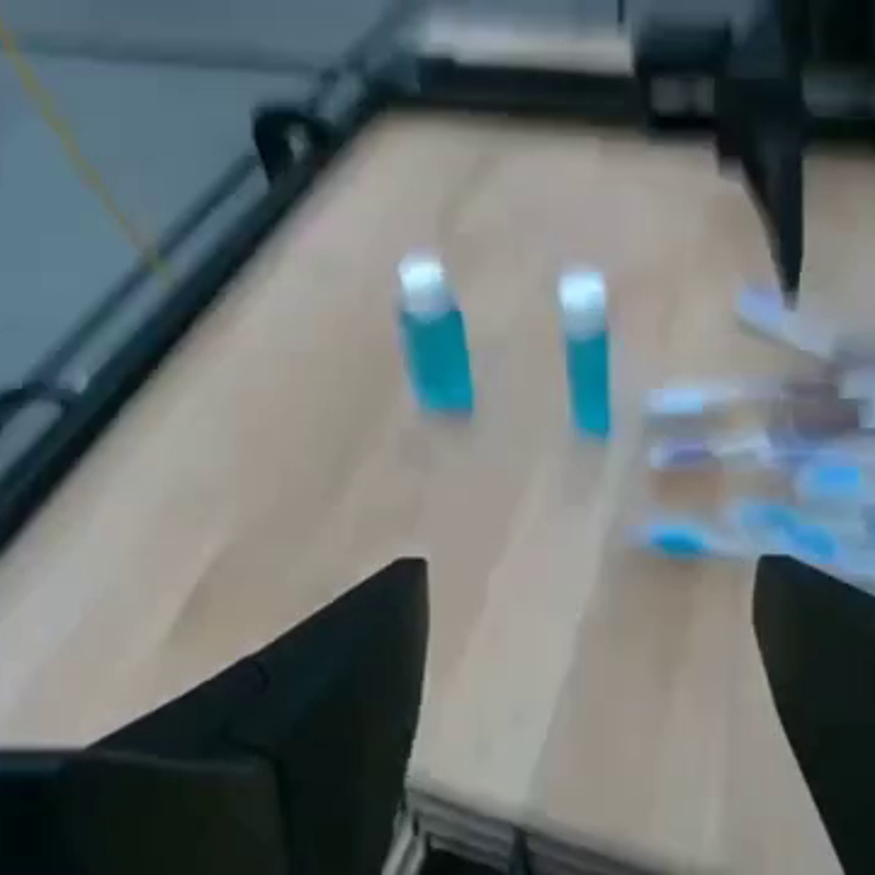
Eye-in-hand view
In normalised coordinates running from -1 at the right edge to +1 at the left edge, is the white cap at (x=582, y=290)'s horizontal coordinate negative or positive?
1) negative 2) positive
1
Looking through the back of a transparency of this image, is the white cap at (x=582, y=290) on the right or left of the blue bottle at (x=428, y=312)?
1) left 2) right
1
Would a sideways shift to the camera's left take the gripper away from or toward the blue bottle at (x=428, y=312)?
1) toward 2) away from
1
